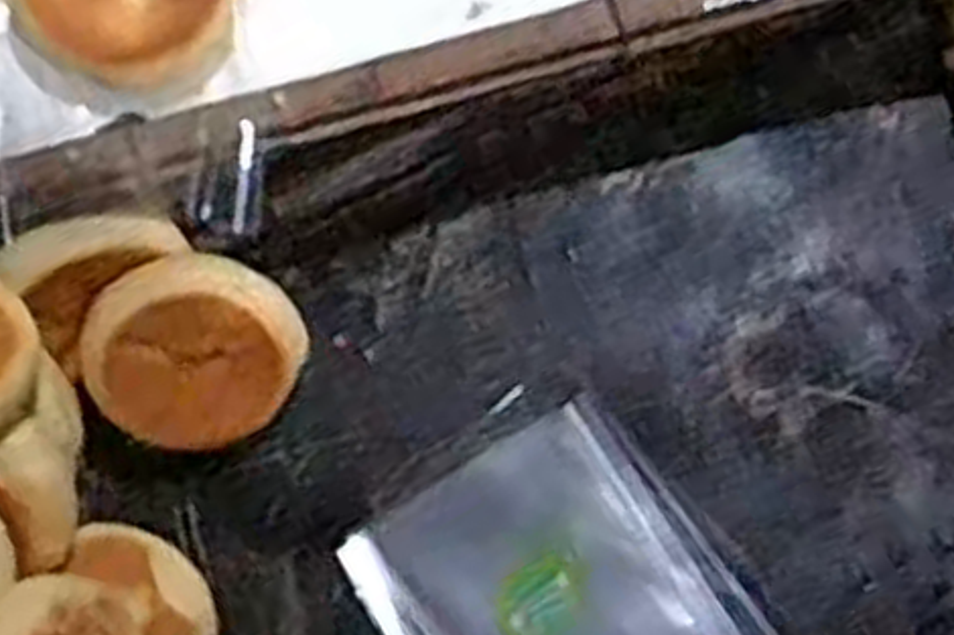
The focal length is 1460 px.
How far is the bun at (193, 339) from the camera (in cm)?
66.3
